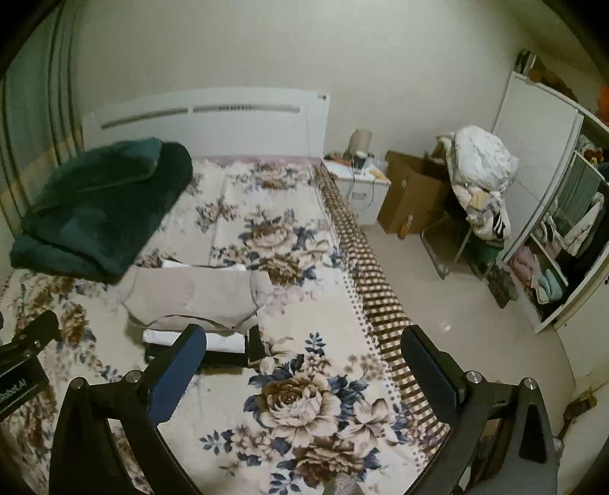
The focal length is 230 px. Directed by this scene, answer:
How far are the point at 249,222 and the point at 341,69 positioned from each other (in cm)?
113.8

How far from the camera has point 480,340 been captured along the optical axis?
44.51 inches

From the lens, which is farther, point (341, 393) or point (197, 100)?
point (197, 100)

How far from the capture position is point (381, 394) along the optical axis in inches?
18.61

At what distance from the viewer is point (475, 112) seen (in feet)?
4.18

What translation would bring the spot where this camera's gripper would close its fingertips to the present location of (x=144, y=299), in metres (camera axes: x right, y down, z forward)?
(-0.329, 0.047, 0.268)

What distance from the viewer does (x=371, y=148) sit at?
1.52 m

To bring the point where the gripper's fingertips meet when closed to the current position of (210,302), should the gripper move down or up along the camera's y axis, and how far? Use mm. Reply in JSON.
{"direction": "down", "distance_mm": 49}

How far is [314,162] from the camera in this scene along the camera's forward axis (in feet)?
4.43

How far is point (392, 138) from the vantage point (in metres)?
1.47

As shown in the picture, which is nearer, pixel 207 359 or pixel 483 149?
pixel 207 359

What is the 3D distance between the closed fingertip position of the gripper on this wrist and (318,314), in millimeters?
503

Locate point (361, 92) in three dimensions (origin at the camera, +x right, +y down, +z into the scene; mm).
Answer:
(390, -1083, 1192)

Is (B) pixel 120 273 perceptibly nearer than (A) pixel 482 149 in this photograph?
Yes

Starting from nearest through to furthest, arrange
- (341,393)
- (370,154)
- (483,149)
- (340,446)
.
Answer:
1. (340,446)
2. (341,393)
3. (483,149)
4. (370,154)

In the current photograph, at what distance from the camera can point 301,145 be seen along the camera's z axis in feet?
4.46

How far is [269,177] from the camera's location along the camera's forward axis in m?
1.13

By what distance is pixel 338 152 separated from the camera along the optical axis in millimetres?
1511

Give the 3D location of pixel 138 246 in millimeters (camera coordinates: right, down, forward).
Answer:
(-551, -41, 642)

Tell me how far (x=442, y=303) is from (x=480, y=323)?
369 mm

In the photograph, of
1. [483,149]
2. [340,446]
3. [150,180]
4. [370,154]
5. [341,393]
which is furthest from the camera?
[370,154]

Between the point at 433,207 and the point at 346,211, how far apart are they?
989mm

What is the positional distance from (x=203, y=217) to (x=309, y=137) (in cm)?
89.3

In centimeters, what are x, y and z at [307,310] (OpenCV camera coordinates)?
(1.6, 14.0, 62.3)

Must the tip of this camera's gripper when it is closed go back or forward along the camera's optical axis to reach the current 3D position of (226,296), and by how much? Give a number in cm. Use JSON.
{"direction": "forward", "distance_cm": 30.7}

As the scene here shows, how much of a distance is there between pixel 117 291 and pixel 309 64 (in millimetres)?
1476

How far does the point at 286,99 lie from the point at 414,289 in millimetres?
1421
